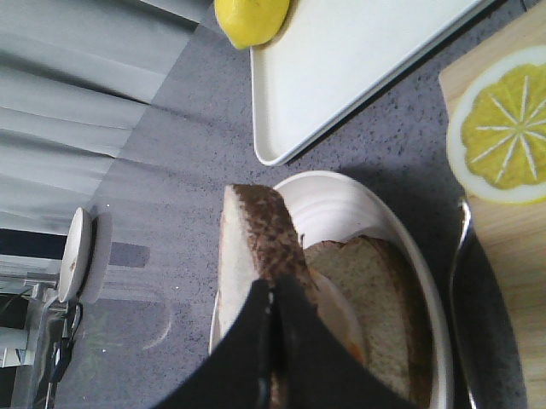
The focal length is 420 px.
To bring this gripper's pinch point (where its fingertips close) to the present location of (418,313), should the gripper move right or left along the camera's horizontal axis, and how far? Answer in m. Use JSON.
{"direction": "right", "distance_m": 0.060}

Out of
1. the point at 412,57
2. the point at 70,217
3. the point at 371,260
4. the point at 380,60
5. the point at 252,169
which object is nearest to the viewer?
the point at 371,260

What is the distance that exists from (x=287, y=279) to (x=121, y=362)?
21.90 inches

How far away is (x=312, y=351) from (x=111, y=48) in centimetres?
64.9

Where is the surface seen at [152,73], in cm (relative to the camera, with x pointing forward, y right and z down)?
(68.2, -19.0, -19.6)

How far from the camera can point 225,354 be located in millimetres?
77

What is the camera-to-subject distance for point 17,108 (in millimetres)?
727

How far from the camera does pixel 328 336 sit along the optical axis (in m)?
0.082

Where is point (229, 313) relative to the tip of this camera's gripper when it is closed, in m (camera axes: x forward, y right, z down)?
(0.048, -0.019, 0.015)

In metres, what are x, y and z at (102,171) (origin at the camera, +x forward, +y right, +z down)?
(0.968, -0.384, -0.053)

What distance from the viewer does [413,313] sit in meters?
0.179

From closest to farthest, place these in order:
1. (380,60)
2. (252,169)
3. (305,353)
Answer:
(305,353)
(380,60)
(252,169)

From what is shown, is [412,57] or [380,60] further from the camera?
[380,60]

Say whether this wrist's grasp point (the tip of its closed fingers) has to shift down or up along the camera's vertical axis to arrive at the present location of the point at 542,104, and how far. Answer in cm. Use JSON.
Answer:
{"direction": "up", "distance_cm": 6.4}

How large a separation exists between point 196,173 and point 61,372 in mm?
707

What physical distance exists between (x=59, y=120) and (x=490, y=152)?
0.783m

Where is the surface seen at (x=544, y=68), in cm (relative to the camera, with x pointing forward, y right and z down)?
(15.0, 9.7, -4.5)

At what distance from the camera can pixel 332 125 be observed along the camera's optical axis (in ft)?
0.886

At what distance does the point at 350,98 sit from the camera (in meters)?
0.249

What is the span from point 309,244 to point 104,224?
0.719 meters

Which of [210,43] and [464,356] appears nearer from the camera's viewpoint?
[464,356]

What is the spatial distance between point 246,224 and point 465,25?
152 millimetres

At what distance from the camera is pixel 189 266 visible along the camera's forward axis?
0.444 metres

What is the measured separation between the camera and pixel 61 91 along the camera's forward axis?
70.7 centimetres

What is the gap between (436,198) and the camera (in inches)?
7.93

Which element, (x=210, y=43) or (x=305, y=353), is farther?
(x=210, y=43)

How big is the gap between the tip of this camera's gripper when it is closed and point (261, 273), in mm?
18
